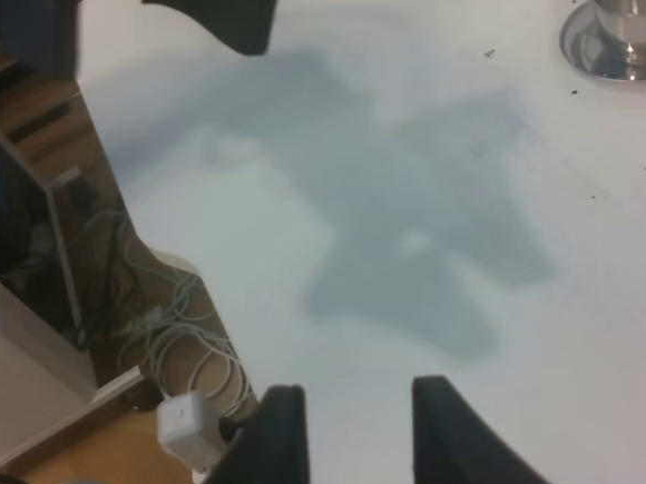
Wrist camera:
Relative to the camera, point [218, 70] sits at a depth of 57.4 cm.
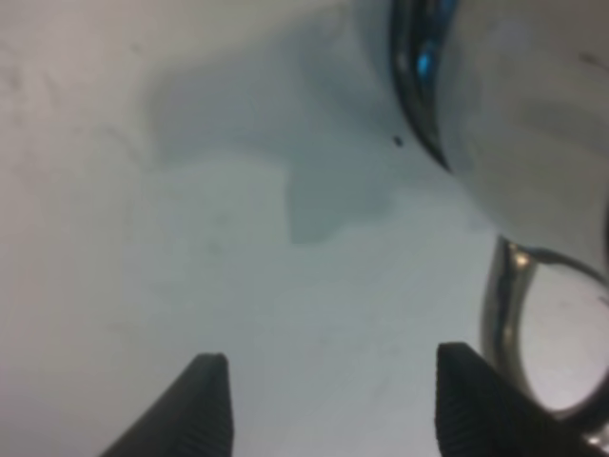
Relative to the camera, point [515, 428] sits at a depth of 8.6 cm.
